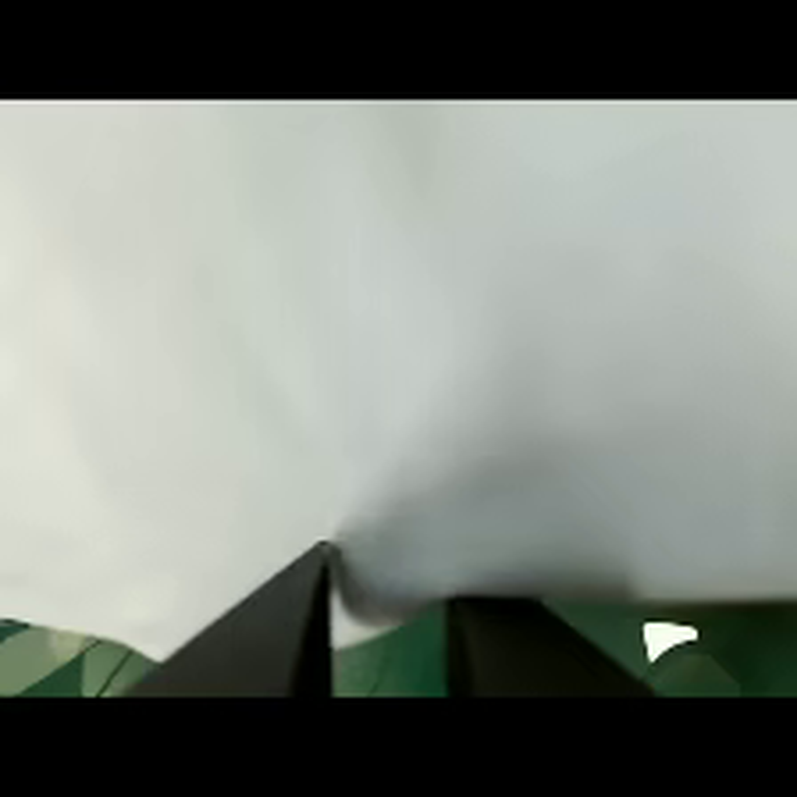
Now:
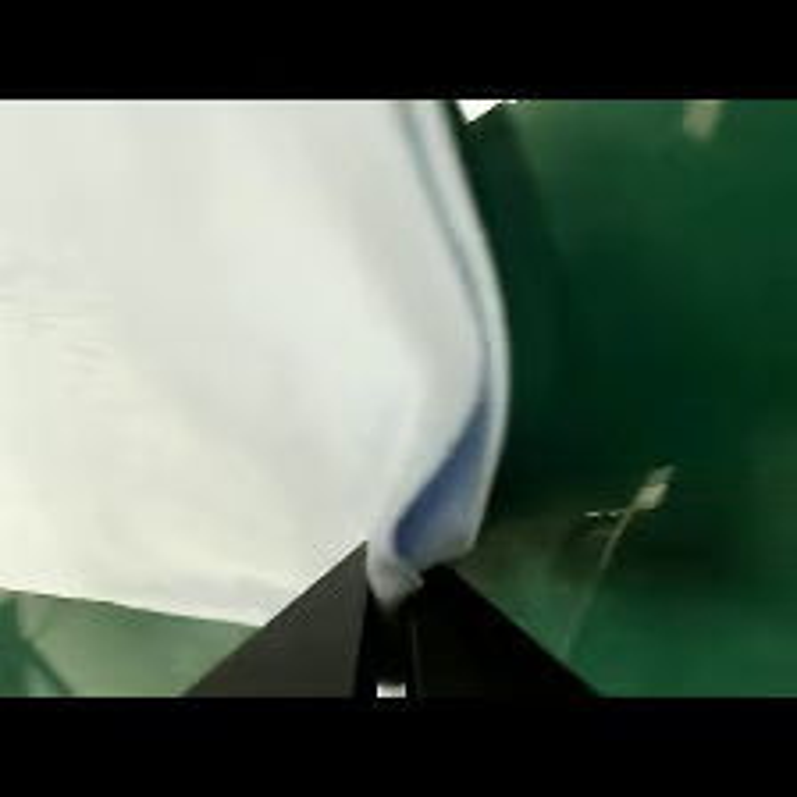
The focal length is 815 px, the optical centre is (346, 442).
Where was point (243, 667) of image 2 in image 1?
on the gripper
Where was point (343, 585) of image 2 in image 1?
on the gripper
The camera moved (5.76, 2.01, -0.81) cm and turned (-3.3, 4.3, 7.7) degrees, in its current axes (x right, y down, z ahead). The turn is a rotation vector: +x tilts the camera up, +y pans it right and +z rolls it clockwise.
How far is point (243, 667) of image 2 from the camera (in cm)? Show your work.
Same point in image 1: it moves with the camera, so can't triangulate
Depth ≈ 11.1 cm
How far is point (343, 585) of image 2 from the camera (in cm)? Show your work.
Same point in image 1: it moves with the camera, so can't triangulate
Depth ≈ 14.2 cm
